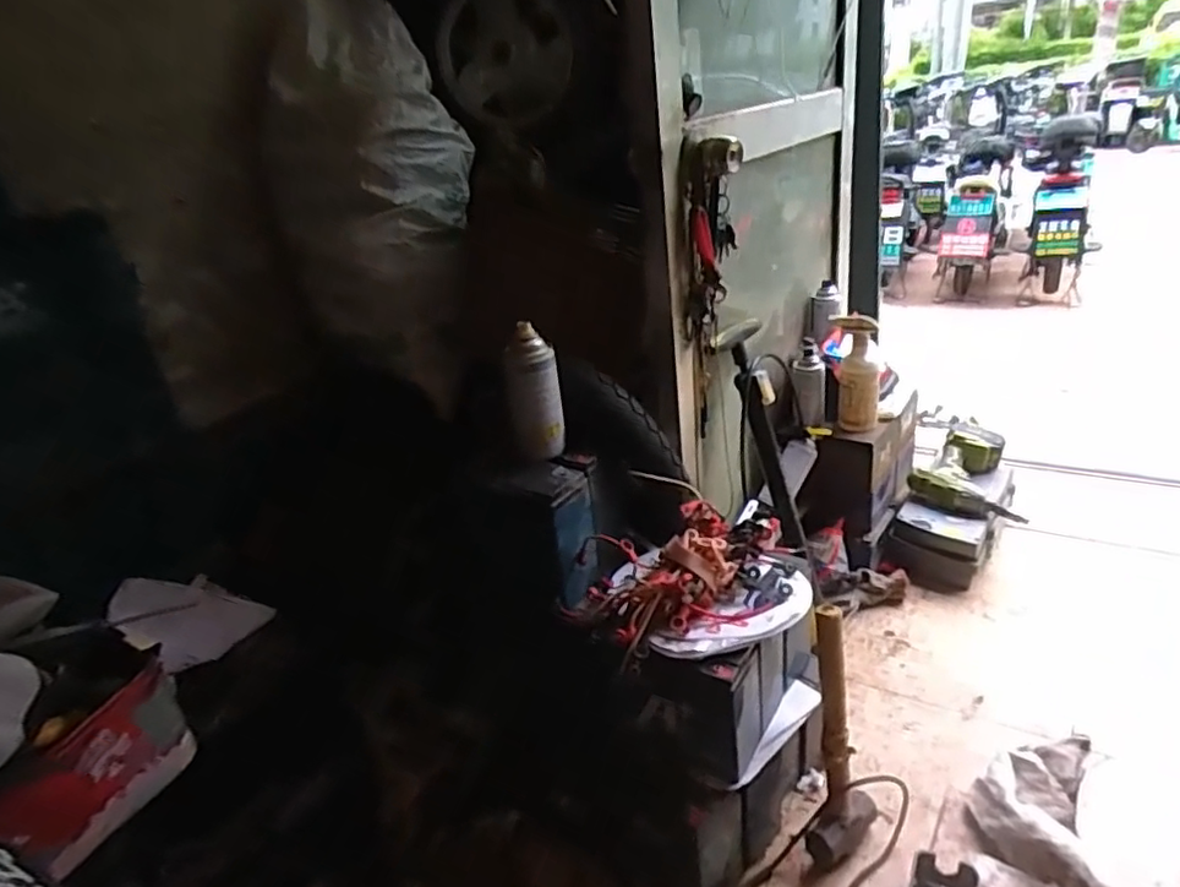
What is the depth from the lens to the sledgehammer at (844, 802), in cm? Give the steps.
Opposite edges: (839, 609), (827, 873)
Physical size across the view ≈ 33.4 cm
Size in pixels = √((839 − 827)² + (873 − 609)²) = 264 px
Focal length ≈ 720 px
Depth = focal length × physical size / size in pixels = 720 × 33.4 / 264 = 91.1 cm
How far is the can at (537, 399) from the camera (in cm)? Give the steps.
Opposite edges: (523, 321), (542, 460)
Physical size across the view ≈ 18.2 cm
Size in pixels = √((542 − 523)² + (460 − 321)²) = 140 px
Depth = focal length × physical size / size in pixels = 720 × 18.2 / 140 = 93.6 cm
